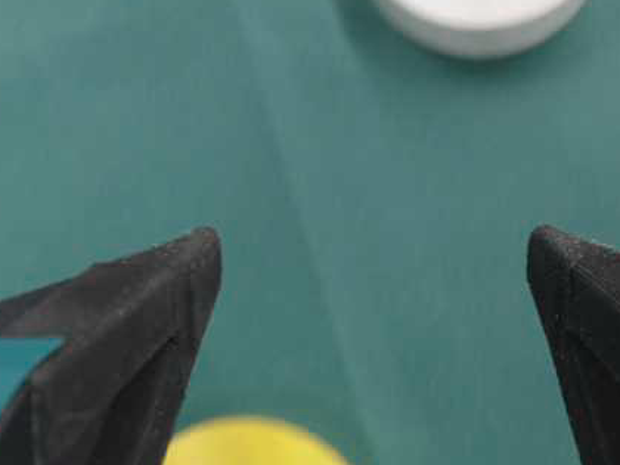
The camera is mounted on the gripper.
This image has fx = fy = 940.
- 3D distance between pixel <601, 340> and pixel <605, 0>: 20cm
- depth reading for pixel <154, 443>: 14cm
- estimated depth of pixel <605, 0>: 29cm
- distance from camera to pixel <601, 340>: 12cm
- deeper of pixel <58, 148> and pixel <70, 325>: pixel <58, 148>
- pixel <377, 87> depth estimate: 29cm
